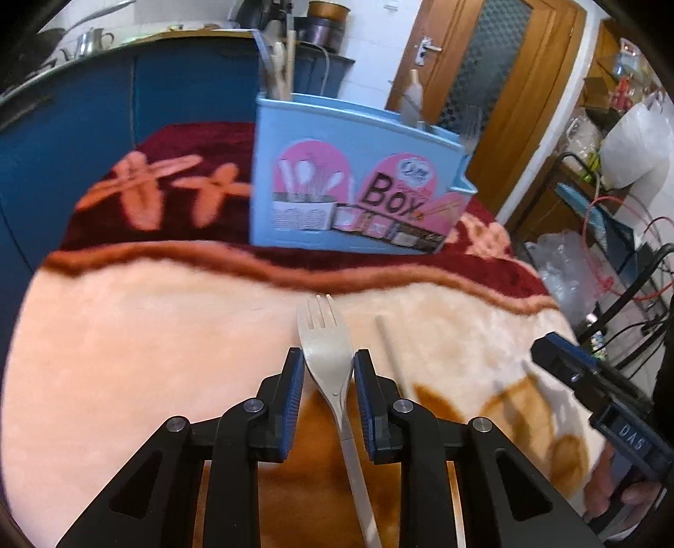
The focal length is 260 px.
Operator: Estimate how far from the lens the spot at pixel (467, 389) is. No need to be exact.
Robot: 15 centimeters
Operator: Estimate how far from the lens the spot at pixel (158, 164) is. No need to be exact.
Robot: 24 centimeters
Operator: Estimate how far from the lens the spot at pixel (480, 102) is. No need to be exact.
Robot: 92 centimeters
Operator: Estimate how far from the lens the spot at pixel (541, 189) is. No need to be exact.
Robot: 47 centimeters
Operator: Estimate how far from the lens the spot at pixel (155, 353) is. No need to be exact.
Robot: 12 centimeters
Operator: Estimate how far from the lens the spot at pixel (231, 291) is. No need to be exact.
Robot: 16 centimeters
